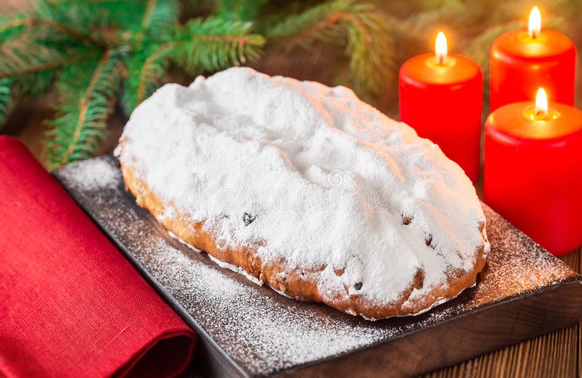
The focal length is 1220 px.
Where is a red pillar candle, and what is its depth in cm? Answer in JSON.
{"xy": [444, 102], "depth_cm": 84.3}
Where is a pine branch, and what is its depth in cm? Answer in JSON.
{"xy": [190, 54], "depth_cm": 95.8}
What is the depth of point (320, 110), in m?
0.793
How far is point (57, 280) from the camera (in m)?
0.756
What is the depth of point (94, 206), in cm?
83.8
